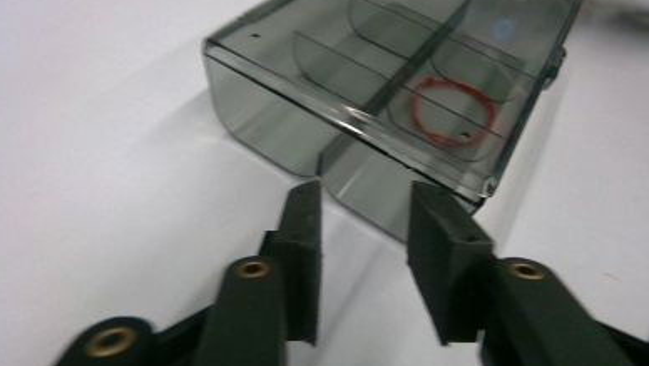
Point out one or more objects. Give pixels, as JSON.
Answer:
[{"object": "box", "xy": [382, 89]}]

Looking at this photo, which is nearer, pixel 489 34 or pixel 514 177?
pixel 514 177

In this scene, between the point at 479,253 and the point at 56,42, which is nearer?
the point at 479,253

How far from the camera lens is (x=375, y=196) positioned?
147mm

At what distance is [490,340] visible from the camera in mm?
69

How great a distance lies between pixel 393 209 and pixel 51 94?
0.602ft

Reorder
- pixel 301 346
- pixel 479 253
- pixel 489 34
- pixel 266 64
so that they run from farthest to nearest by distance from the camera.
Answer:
pixel 489 34 → pixel 266 64 → pixel 301 346 → pixel 479 253

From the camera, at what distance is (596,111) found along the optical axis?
0.758 ft

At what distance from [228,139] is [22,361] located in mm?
115

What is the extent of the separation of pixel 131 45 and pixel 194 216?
0.422ft

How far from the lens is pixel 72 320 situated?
12.9 centimetres

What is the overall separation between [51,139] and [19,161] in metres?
0.016

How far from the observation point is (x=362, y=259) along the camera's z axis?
154 millimetres

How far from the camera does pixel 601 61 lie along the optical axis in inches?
10.53

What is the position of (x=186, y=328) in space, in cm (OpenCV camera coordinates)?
(-2.6, 2.7, 6.8)

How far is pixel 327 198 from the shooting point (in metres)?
0.170

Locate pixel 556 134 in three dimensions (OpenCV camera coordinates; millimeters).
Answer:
(140, -29, 214)

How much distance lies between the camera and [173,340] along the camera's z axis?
6.5 centimetres
